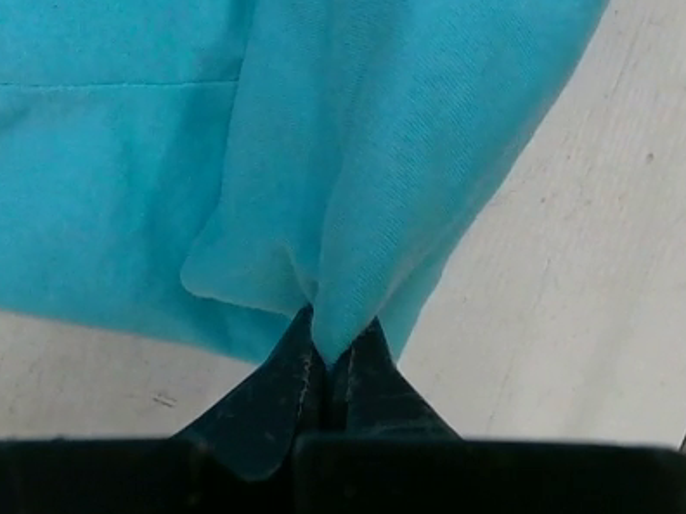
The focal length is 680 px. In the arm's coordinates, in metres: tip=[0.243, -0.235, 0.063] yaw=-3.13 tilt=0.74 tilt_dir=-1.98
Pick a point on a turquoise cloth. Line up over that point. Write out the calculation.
Turquoise cloth: at (184, 85)
Going straight down, the gripper lands at: (287, 274)
Gap right in the picture ~ -0.026 m
Gap up in the picture ~ 0.053 m
Picture right, in the arm's axes = (cos(yaw), sin(yaw)) = (cos(-3.13), sin(-3.13)) = (-1.000, -0.012)
Picture up, in the arm's axes = (-sin(yaw), cos(yaw)) = (0.012, -1.000)
Move = gap right * picture right + gap up * picture up = -0.026 * (-1.000, -0.012) + 0.053 * (0.012, -1.000) = (0.027, -0.053) m
Target = tip + move = (0.243, -0.235) + (0.027, -0.053) = (0.270, -0.288) m
Length of the move = sqrt(0.027**2 + (-0.053)**2) = 0.059 m
Lined up before the move (within 0.02 m)? 0.059 >= 0.02, so no
